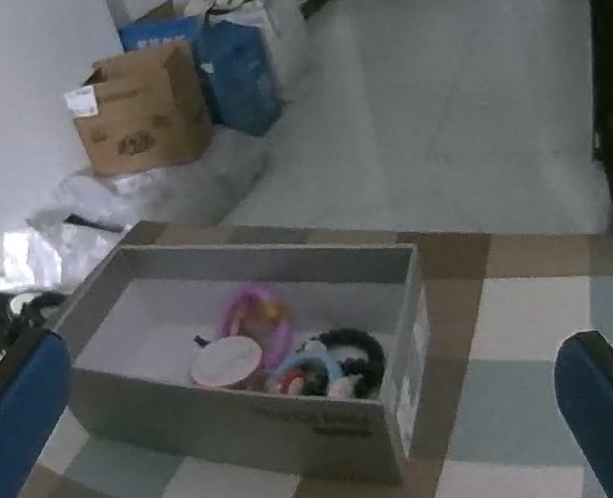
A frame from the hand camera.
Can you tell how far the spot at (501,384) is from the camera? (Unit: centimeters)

27.5 cm

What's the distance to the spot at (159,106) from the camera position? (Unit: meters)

1.158 m

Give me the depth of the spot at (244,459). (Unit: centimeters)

26.9 cm

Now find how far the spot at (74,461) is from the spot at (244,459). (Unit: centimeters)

10.3 cm

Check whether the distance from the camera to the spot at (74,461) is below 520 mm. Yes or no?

yes

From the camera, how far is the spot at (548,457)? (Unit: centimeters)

23.4 cm

